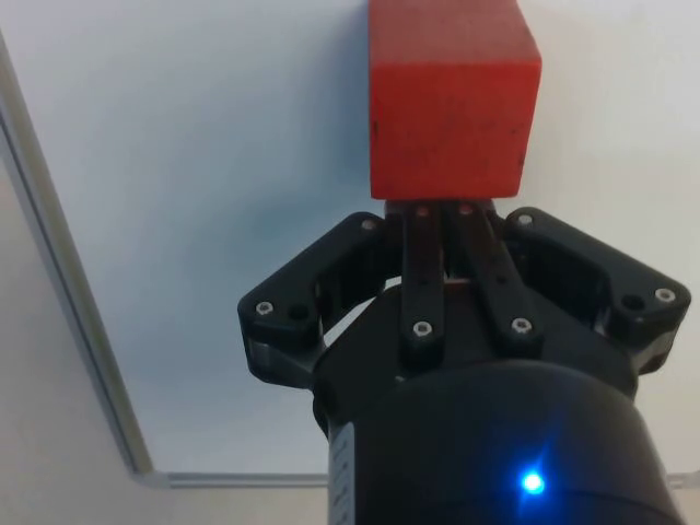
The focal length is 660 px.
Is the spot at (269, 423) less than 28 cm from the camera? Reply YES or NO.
NO

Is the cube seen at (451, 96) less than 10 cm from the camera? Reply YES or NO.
NO

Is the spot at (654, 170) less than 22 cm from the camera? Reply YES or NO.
NO

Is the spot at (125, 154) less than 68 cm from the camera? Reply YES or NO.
YES

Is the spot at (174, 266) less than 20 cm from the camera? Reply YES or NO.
NO

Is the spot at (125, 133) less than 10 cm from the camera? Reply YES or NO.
NO

